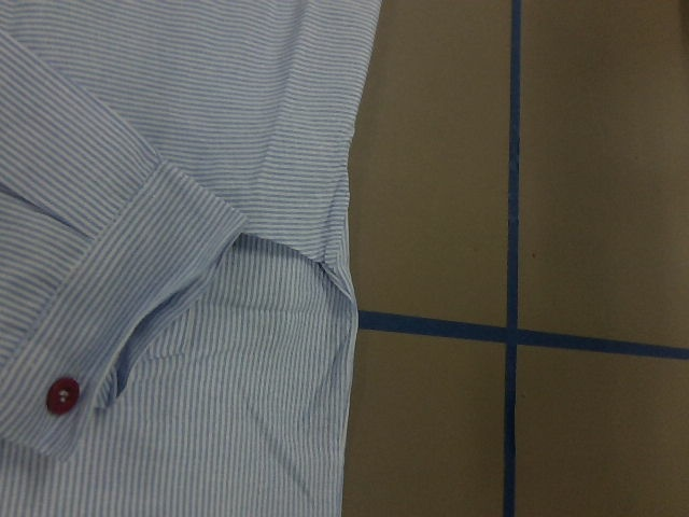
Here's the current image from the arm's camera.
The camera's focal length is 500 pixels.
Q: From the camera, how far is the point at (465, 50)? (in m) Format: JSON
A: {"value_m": 0.328}
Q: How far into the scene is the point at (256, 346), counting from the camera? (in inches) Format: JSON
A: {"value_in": 8.9}
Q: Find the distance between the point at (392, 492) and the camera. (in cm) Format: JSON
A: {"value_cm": 26.0}
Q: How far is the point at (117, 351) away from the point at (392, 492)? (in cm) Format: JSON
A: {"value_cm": 15.7}
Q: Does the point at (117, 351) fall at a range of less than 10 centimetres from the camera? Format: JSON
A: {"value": false}
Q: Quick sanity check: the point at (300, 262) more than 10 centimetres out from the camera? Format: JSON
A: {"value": true}
